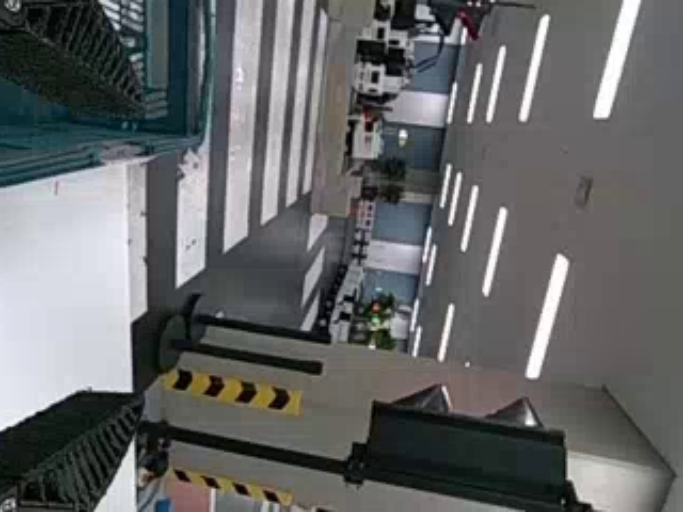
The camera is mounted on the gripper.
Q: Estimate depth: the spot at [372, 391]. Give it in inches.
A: About 108.5 in.
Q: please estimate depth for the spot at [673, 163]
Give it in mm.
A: About 2742 mm.
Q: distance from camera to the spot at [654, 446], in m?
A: About 2.528 m.
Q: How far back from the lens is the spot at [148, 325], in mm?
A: About 2335 mm.
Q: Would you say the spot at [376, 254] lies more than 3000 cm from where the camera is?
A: No.
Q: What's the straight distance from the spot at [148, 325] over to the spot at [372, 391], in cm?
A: About 132.6 cm.
